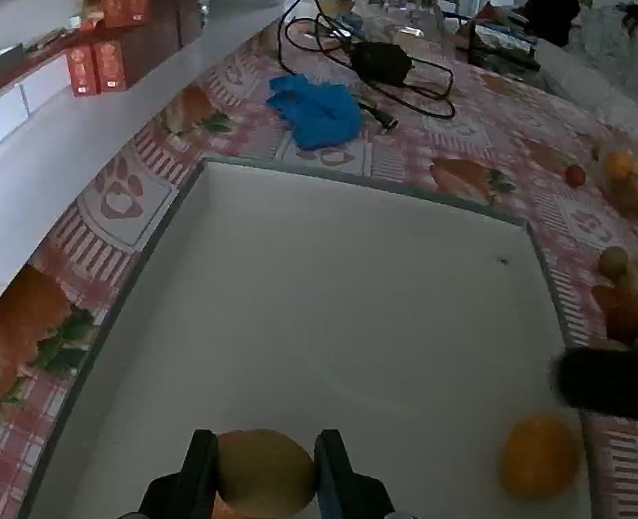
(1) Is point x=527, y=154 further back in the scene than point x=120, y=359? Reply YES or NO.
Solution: YES
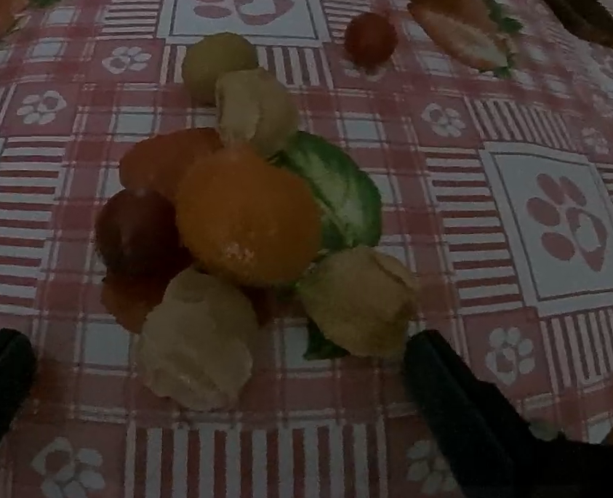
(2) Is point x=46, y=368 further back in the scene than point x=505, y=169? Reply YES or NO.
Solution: NO
